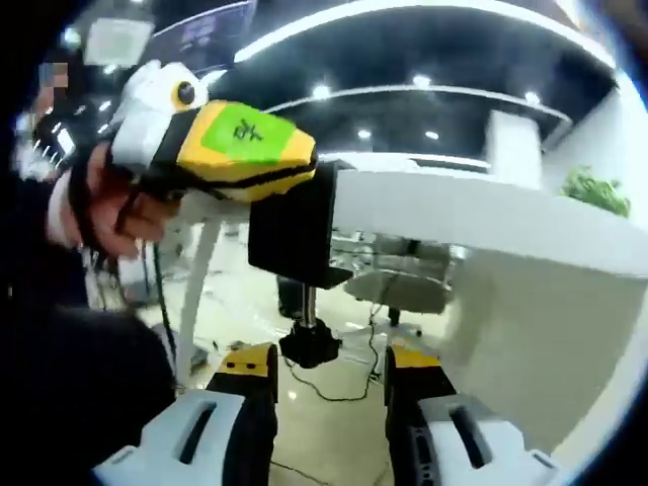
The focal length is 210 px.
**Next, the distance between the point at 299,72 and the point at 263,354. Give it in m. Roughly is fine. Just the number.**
3.58

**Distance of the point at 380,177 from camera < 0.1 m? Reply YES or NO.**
YES.

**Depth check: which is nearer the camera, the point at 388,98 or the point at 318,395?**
point at 318,395

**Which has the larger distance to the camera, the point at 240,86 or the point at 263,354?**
point at 240,86

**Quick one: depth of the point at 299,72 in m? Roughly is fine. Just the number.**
2.43

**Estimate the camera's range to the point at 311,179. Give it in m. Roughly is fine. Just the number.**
0.08

